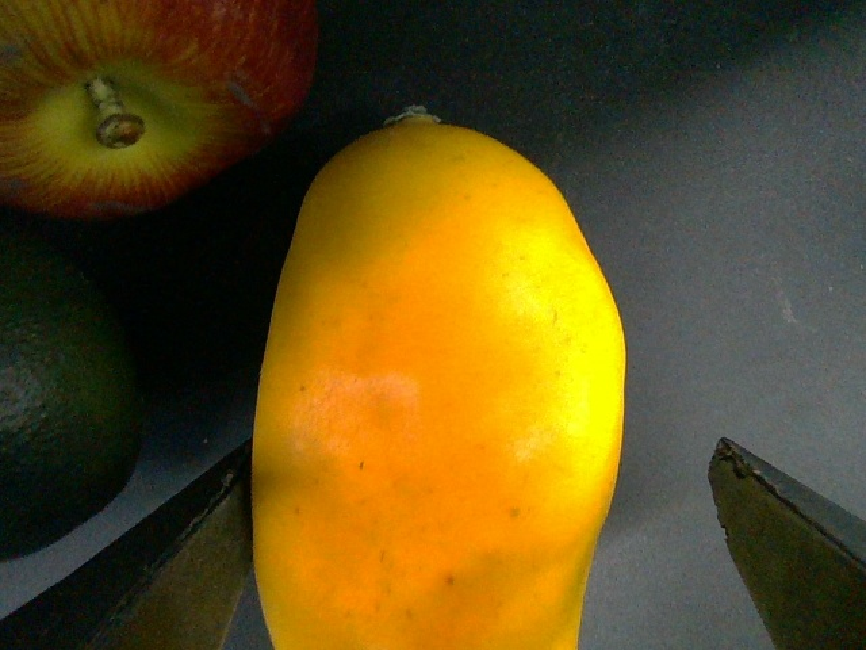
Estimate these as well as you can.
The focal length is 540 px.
Prompt: Would you say the smooth yellow oval mango or the red apple is farther from the gripper's fingertips? Return JSON.
Response: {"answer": "red apple"}

Prompt: Quick one: in the image, is the smooth yellow oval mango right of the dark green round fruit near (x=54, y=393) or left of it? Return JSON.
Response: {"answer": "right"}

Prompt: quick one: in the image, would the dark green round fruit near (x=54, y=393) go down or up to get to the red apple? Return JSON.
Response: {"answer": "up"}

